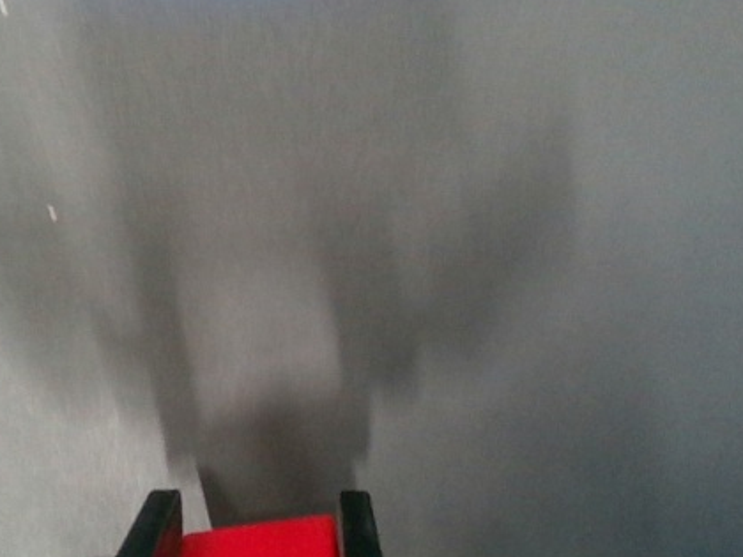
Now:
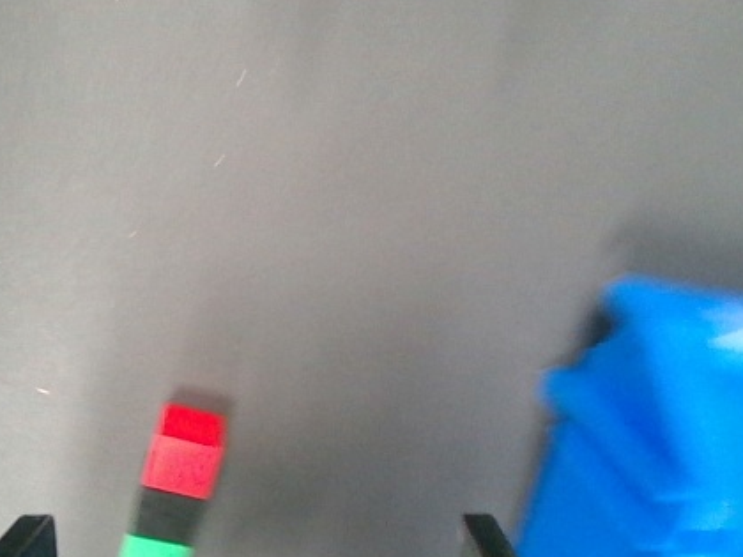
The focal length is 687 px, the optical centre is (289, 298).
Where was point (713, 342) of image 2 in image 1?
out of view
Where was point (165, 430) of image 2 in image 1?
out of view
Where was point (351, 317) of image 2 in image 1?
[503, 398]
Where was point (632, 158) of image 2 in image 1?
out of view
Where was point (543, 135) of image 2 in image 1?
out of view
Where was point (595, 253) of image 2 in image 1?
out of view
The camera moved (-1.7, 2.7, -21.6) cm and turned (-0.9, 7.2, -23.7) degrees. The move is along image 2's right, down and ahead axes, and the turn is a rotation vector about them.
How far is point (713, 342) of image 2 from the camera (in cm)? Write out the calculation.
Match in image 1: out of view, so can't triangulate
Estimated depth ~ 33.5 cm
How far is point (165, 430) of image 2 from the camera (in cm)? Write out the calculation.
Match in image 1: out of view, so can't triangulate
Estimated depth ~ 37.5 cm
